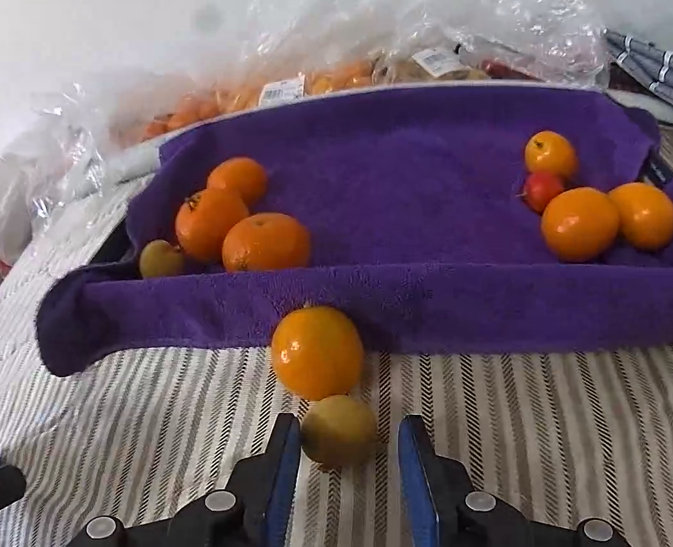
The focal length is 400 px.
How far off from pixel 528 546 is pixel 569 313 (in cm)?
9.0

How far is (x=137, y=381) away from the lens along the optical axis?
0.569 ft

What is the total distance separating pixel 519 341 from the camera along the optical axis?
0.440ft

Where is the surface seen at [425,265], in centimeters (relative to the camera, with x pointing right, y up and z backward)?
(3.0, 0.3, -13.1)

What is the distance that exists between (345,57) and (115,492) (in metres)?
0.41

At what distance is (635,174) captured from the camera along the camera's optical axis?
169 millimetres

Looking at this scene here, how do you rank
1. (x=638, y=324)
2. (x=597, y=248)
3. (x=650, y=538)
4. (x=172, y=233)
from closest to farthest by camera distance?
(x=650, y=538) < (x=638, y=324) < (x=597, y=248) < (x=172, y=233)

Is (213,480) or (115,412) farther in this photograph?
(115,412)

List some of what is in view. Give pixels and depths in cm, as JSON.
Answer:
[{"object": "orange", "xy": [318, 351], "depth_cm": 13.1}, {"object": "purple towel-lined tray", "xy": [405, 286], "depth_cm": 13.2}, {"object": "yellow-green fruit", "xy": [340, 431], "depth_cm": 11.4}]

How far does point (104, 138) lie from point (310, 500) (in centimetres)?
38.1

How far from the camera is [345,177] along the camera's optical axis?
25.1cm

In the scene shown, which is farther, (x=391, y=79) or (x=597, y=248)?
(x=391, y=79)

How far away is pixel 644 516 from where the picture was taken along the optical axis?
0.263 ft

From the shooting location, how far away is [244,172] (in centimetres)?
24.0

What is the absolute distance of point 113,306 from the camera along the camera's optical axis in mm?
176

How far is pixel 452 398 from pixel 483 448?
22 millimetres

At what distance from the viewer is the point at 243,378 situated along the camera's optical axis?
0.530ft

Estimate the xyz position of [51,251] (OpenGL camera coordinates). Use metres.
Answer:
(-0.288, 0.032, -0.328)
